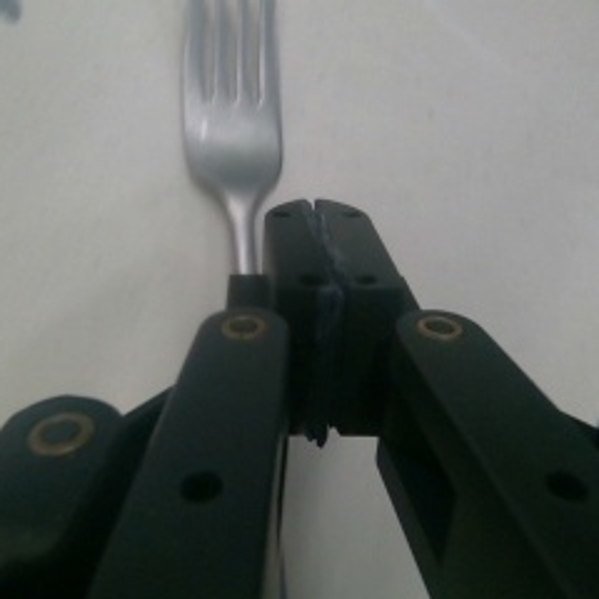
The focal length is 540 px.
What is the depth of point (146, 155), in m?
0.13
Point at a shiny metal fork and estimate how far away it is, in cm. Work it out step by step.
Location: (233, 118)
Edges: (183, 137), (280, 137)
Span in pixels = 280 - 183 = 97 px
True span ~ 2.4 cm
Distance = focal length * true span / span in pixels = 540 * 2.4 / 97 = 13.4 cm
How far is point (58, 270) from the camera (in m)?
0.12
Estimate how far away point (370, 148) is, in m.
0.14
